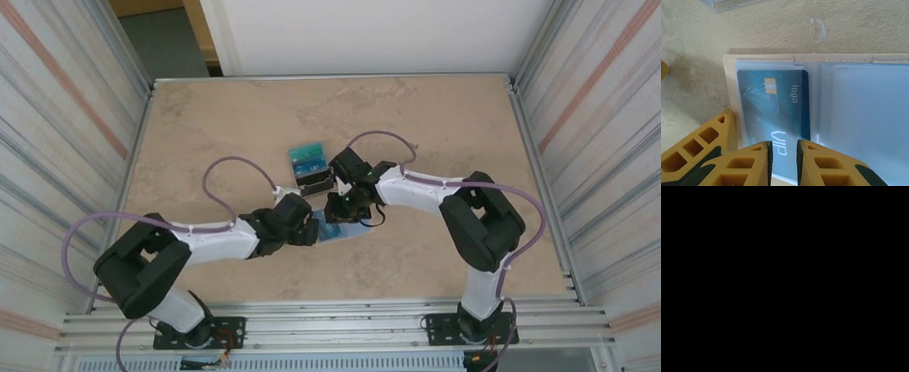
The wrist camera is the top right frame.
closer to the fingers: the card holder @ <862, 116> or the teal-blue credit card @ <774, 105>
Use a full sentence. Between the card holder @ <862, 116> and the teal-blue credit card @ <774, 105>, my fingertips are closest to the teal-blue credit card.
